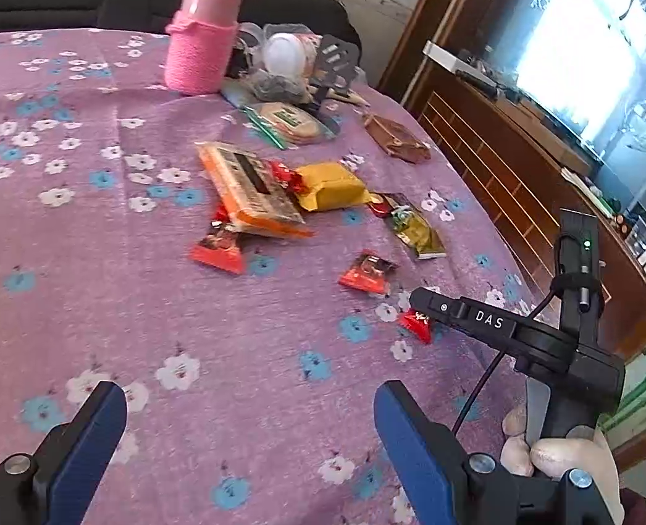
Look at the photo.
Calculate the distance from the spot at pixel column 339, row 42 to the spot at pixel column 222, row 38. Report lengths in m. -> 0.159
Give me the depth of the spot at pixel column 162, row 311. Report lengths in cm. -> 21.6
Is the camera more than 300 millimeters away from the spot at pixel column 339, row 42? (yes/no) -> Yes
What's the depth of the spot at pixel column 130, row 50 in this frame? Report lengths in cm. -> 47.1
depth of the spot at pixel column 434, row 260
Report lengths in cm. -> 37.8
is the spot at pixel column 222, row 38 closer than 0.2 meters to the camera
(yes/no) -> No
